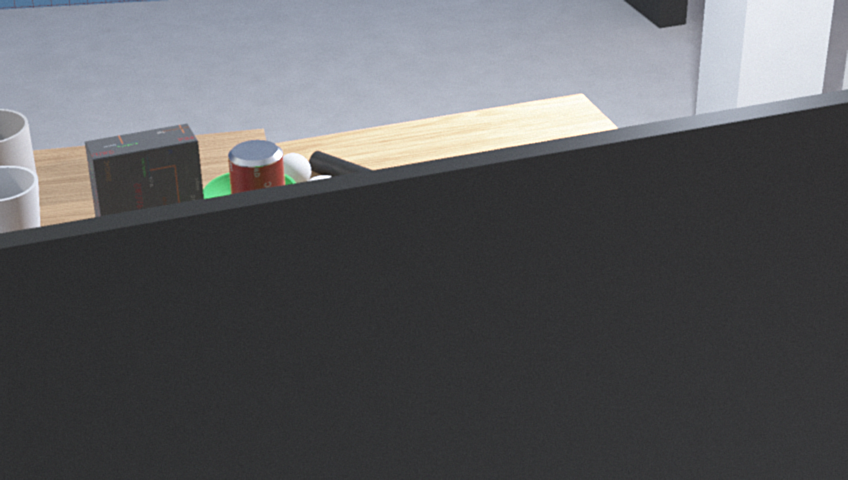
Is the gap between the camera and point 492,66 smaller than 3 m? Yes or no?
no

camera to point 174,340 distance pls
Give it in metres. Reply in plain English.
Point 174,340 has a depth from the camera of 1.02 m.

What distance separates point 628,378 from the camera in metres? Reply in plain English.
Relative to the camera, point 628,378 sits at a depth of 1.17 m.

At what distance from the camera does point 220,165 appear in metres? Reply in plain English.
Point 220,165 sits 1.71 m from the camera.

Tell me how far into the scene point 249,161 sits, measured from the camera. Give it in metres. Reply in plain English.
Measured from the camera, point 249,161 is 1.43 m away.

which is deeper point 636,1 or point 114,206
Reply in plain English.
Looking at point 636,1 and point 114,206, the one further back is point 636,1.

